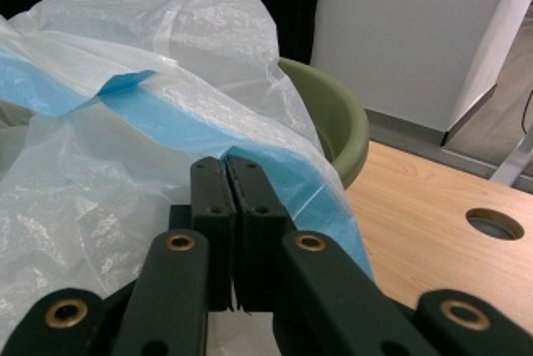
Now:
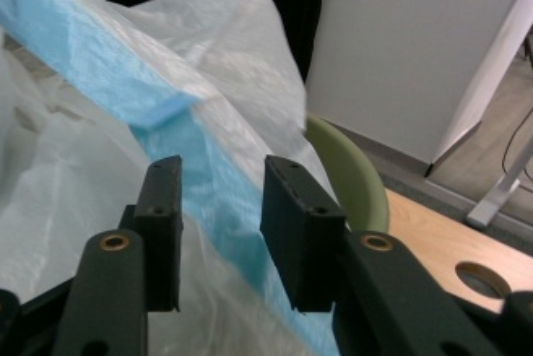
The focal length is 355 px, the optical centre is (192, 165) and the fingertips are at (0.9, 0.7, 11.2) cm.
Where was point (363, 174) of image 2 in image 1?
[345, 104]
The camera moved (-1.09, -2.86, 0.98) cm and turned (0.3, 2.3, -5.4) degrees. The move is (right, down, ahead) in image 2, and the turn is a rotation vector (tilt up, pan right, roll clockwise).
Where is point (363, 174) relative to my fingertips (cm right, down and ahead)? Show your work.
Match in image 1: (345, 104)
Lens distortion: small
Corrected for the turn = (345, 104) rotated by (-0.3, -2.3, 5.4) degrees = (333, 121)
Shift in y = 121 − 174 = -53 px
Pixels from centre = 121 − 165 = -44 px
Depth = (focal length × move down − pixels from centre × move ahead) / shift = (355 × (-2.86) − (-44) × 0.98) / (-53) = (-1015.3 − (-43.12)) / (-53) = -972.18 / (-53) = 18.3 cm
Right of the camera = (x − centre x) × depth / focal length = (363 − 192) × 18.3 / 355 = 8.8 cm
Down from the camera = (y − centre y) × depth / focal length = (174 − 165) × 18.3 / 355 = 0.5 cm
Offset = (right, down, depth) − fingertips = (8.8, 0.5, 18.3) − (0.9, 0.7, 11.2) = (7.9, -0.2, 7.1) cm
Would closing now pinch that exact spot? no
